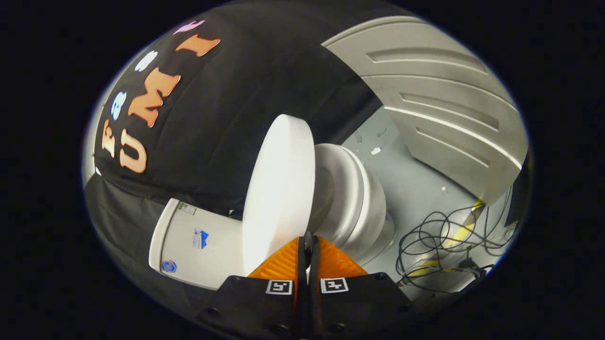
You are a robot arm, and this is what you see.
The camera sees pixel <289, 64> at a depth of 25 inches.
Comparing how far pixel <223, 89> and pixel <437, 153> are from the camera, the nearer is pixel <437, 153>.
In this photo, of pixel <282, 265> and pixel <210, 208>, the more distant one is pixel <210, 208>.
